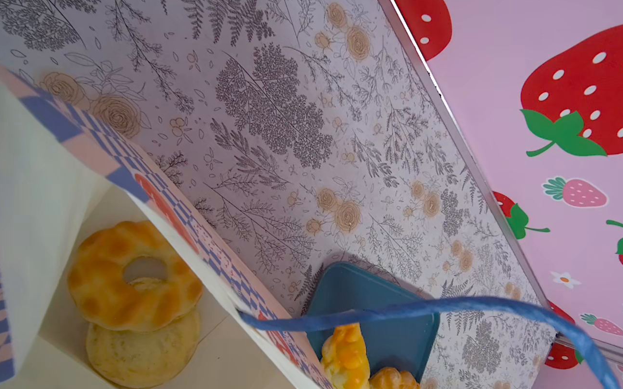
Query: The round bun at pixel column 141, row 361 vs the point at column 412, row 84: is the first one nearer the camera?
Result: yes
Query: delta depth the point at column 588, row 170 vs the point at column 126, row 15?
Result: The gap is 8.7 cm.
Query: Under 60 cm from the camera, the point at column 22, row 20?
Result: yes
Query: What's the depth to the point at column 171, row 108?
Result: Roughly 36.5 cm.
